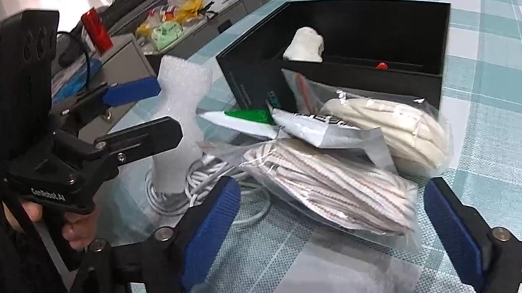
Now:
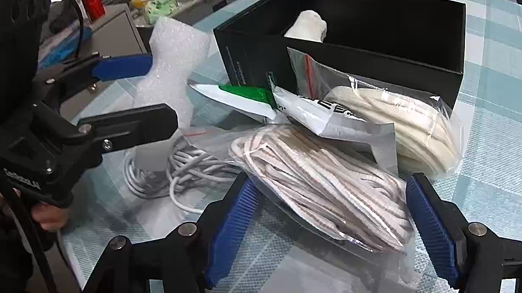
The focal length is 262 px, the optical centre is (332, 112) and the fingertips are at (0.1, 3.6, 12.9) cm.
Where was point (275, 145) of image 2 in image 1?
[283, 149]
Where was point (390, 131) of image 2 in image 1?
[378, 135]
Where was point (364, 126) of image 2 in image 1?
[355, 133]
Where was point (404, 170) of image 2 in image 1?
[401, 169]
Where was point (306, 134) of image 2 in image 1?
[307, 145]
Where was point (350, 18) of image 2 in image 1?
[345, 30]
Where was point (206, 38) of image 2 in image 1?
[208, 72]
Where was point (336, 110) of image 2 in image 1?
[330, 122]
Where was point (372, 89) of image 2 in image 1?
[358, 99]
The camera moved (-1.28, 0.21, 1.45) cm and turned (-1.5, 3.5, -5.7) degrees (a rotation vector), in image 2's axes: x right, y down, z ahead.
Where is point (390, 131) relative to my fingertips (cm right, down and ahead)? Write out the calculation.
In image 1: (378, 135)
Lens distortion: small
Corrected for the turn = (378, 135) rotated by (1.5, -3.5, 5.7) degrees = (359, 132)
Disparity in x = 359 − 390 = -31 px
Pixels from centre = 359 − 332 = 27 px
Depth = (focal length × move right − pixels from centre × move ahead) ÷ disparity = (262 × (-1.28) − 27 × 1.45) ÷ (-31) = (-335.36 − 39.15) ÷ (-31) = -374.51 ÷ (-31) = 12.1 cm
Right of the camera = (x − centre x) × depth ÷ focal length = (390 − 332) × 12.1 ÷ 262 = 2.7 cm
Down from the camera = (y − centre y) × depth ÷ focal length = (131 − 112) × 12.1 ÷ 262 = 0.9 cm
From the fingertips = (right, down, depth) − fingertips = (2.7, 0.9, 12.1) − (0.1, 3.6, 12.9) = (2.6, -2.7, -0.8) cm
If I closed now, would that point be between the fingertips? no
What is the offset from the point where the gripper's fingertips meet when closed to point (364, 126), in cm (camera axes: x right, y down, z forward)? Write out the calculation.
In image 1: (355, 133)
Lens distortion: small
Corrected for the turn = (355, 133) rotated by (1.5, -3.5, 5.7) degrees = (337, 127)
Disparity in x = 337 − 364 = -27 px
Pixels from centre = 337 − 332 = 5 px
Depth = (focal length × move right − pixels from centre × move ahead) ÷ disparity = (262 × (-1.28) − 5 × 1.45) ÷ (-27) = (-335.36 − 7.25) ÷ (-27) = -342.61 ÷ (-27) = 12.7 cm
Right of the camera = (x − centre x) × depth ÷ focal length = (364 − 332) × 12.7 ÷ 262 = 1.6 cm
Down from the camera = (y − centre y) × depth ÷ focal length = (126 − 112) × 12.7 ÷ 262 = 0.7 cm
From the fingertips = (right, down, depth) − fingertips = (1.6, 0.7, 12.7) − (0.1, 3.6, 12.9) = (1.5, -2.9, -0.2) cm
If I closed now, would that point be between the fingertips? no
